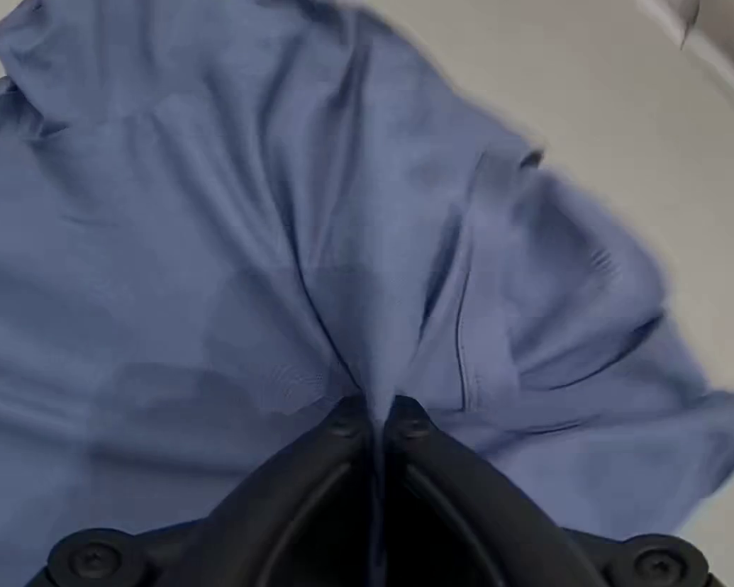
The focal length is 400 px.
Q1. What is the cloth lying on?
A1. The cloth is lying on a pale, flat surface.

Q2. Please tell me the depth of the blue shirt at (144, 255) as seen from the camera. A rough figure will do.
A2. Somewhere near 13 centimeters.

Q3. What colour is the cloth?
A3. The cloth is a muted purplish blue.

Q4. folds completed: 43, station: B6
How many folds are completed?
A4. 43 folds

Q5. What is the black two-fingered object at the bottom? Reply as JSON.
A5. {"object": "gripper"}

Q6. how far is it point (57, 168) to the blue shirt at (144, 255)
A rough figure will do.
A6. It's about 6 centimeters.

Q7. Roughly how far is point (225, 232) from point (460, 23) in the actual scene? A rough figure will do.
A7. Straight line: 26 centimeters.

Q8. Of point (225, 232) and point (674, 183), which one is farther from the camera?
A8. That would be point (674, 183).

